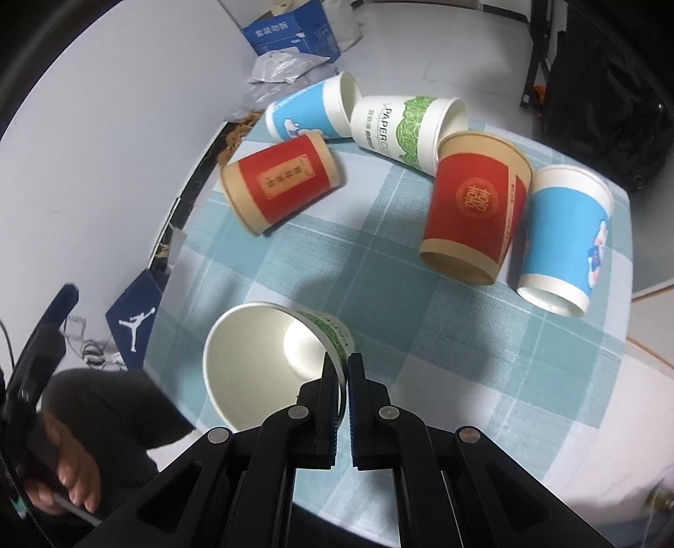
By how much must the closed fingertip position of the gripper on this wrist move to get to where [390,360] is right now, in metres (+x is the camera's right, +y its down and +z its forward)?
(0.032, 0.012, 0.049)

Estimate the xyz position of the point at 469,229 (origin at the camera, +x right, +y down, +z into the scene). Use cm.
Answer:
(7.0, -3.5, 12.9)

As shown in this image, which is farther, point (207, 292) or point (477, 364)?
point (207, 292)

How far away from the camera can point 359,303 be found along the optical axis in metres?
0.194

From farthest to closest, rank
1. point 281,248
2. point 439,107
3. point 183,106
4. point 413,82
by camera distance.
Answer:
point 413,82, point 183,106, point 281,248, point 439,107

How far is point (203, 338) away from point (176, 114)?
1002 mm

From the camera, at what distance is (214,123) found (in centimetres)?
85.1

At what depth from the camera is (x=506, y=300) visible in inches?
6.40

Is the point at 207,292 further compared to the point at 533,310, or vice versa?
the point at 207,292

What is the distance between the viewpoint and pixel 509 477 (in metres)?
0.044

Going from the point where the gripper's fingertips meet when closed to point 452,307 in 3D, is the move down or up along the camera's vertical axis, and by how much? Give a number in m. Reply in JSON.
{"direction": "up", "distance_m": 0.025}

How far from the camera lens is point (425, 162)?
0.543 feet

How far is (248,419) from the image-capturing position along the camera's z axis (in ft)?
0.399

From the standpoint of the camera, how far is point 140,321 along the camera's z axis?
0.666 meters

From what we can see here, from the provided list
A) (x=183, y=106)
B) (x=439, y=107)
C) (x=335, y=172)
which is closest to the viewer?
(x=439, y=107)

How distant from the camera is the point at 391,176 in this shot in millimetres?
212

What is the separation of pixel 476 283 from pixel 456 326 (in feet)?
0.110

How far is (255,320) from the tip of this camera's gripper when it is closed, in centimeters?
5.6

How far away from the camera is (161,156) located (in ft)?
2.349

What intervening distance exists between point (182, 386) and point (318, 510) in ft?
0.601

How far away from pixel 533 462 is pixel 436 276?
0.171 m

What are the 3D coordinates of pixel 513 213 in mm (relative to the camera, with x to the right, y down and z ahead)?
(103, -47, 127)

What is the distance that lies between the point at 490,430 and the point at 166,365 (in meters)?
0.320

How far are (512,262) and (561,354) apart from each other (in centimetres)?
8.2

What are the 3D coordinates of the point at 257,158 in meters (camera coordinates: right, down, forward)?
(-0.067, -0.105, 0.176)

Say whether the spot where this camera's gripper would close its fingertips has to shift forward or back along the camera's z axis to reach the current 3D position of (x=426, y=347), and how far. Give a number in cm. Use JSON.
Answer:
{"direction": "forward", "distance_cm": 4.4}

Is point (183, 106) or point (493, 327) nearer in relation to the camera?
point (493, 327)
